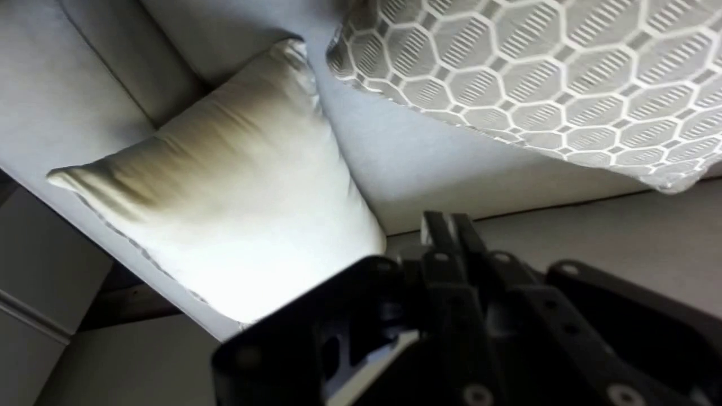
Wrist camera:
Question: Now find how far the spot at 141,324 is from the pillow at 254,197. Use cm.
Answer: About 108.5 centimeters.

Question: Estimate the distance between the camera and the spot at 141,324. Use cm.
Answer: About 124.1 centimeters.

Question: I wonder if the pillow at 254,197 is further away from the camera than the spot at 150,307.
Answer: No.

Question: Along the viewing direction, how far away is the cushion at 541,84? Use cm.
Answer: About 33.8 centimeters.

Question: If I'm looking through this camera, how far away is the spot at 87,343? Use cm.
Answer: About 127.4 centimeters.

